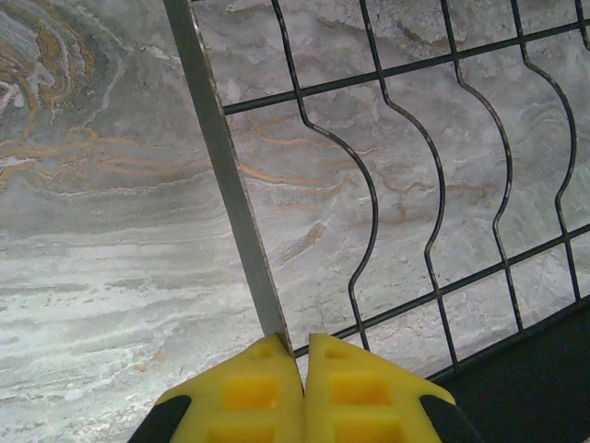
[request] Find the depth of the spot at pixel (x=83, y=70).
[reply] 133 mm
[request] What is the depth value of the spot at pixel (x=193, y=140)?
[reply] 147 mm
[request] Next, the distance between the spot at pixel (x=570, y=53) and the spot at pixel (x=316, y=129).
[reply] 165 mm
[request] What's the distance from my viewpoint to the spot at pixel (x=570, y=53)?
[reply] 207 mm
[request] Between the spot at pixel (x=83, y=70) and the spot at pixel (x=1, y=139), how far is it?
[reply] 38 mm
